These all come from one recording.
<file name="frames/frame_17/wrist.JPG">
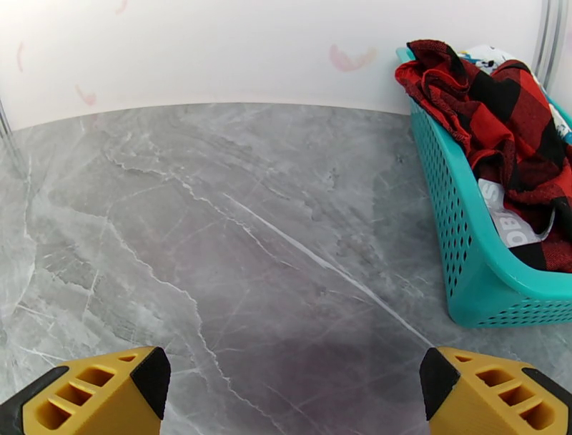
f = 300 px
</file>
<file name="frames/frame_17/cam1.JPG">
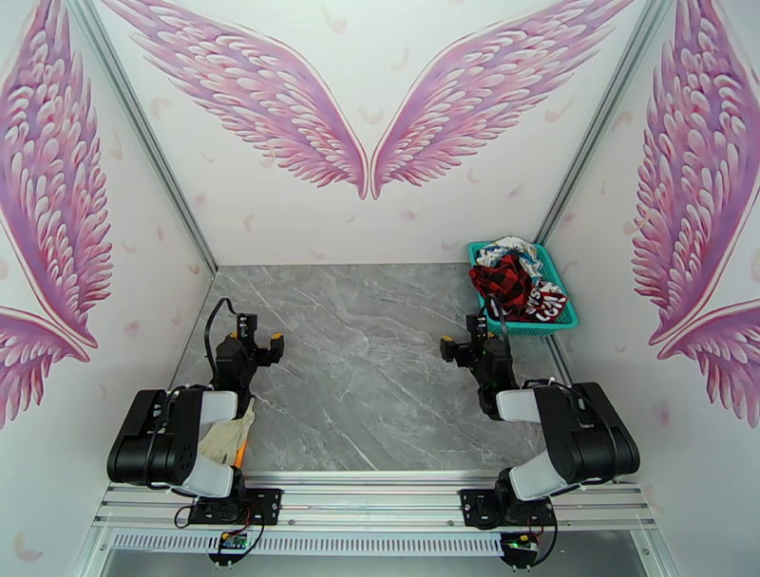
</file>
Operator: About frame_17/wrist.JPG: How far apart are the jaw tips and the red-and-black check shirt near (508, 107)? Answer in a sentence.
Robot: The red-and-black check shirt near (508, 107) sits 22 centimetres from the gripper's fingertips.
